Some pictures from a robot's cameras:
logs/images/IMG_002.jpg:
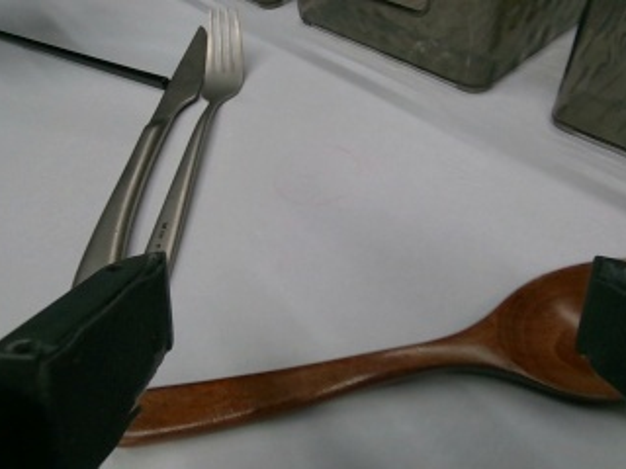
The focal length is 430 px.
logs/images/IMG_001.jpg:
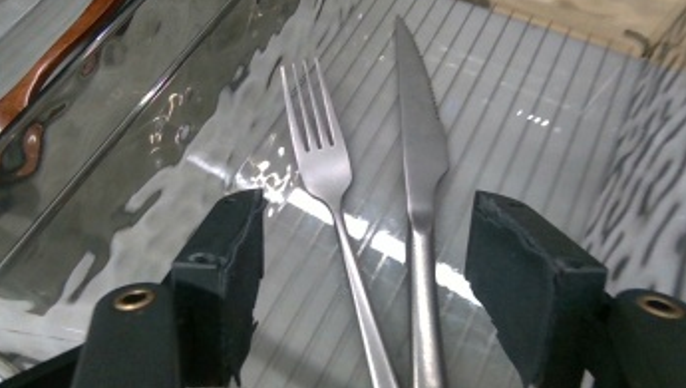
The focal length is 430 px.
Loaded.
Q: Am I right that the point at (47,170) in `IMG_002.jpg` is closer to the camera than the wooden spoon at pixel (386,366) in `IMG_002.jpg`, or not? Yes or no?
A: No
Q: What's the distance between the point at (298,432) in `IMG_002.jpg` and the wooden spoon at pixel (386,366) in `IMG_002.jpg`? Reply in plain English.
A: Roughly 1.3 in in a straight line.
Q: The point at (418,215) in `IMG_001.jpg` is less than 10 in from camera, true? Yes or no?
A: Yes
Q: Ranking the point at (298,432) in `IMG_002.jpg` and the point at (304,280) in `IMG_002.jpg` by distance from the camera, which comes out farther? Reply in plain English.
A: That would be the point at (304,280) in `IMG_002.jpg`.
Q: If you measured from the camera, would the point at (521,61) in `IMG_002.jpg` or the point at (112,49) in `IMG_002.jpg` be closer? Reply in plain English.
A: The point at (521,61) in `IMG_002.jpg` is nearer.
